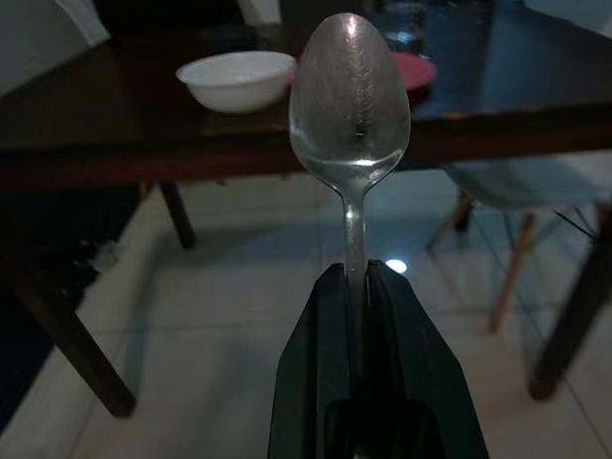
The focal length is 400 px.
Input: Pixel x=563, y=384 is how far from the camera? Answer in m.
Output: 0.891
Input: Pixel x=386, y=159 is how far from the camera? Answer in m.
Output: 0.126
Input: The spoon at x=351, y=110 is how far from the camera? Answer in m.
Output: 0.125
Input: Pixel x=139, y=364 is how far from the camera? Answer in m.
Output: 1.030
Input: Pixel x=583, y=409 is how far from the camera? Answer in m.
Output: 0.849
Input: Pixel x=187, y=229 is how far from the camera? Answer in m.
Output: 1.370
